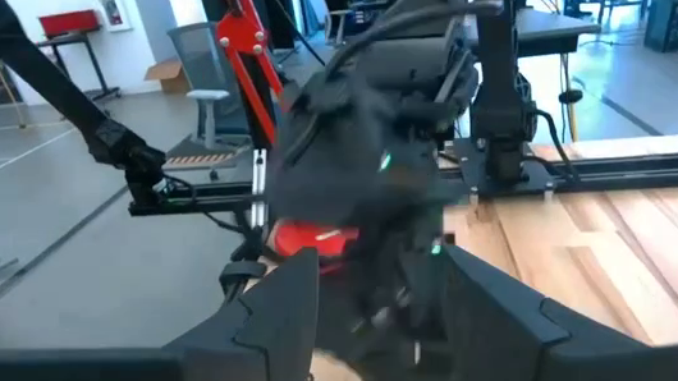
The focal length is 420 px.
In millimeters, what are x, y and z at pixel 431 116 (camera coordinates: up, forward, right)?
(41, 231, 52)

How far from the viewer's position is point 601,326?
0.214ft

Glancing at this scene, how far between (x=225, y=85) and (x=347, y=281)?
2439mm

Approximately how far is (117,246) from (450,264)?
252.5cm

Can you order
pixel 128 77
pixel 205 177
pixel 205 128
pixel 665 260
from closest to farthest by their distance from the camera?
1. pixel 665 260
2. pixel 205 128
3. pixel 205 177
4. pixel 128 77

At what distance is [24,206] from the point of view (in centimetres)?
291.2

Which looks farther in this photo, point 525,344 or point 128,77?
point 128,77

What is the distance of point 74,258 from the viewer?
221.4 cm

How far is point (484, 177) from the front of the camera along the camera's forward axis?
25.55 inches

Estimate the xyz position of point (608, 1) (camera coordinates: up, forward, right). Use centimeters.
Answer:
(218.3, 474.8, 311.9)

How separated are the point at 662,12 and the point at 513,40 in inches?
192.84

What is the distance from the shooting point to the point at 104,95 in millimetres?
5263

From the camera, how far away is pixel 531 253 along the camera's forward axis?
50.8cm

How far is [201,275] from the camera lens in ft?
6.351

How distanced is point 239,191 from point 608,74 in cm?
418.0

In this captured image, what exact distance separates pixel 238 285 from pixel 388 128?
39.1 cm

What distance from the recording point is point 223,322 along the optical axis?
2.54 inches

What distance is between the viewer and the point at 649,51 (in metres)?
4.219

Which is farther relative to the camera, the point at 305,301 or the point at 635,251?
the point at 635,251

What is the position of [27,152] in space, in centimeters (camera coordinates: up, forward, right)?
(36.8, 403.5, -303.0)

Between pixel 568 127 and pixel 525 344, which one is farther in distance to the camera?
pixel 568 127

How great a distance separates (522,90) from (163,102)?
482.1 cm

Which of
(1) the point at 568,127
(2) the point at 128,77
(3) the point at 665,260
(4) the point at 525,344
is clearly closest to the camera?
(4) the point at 525,344
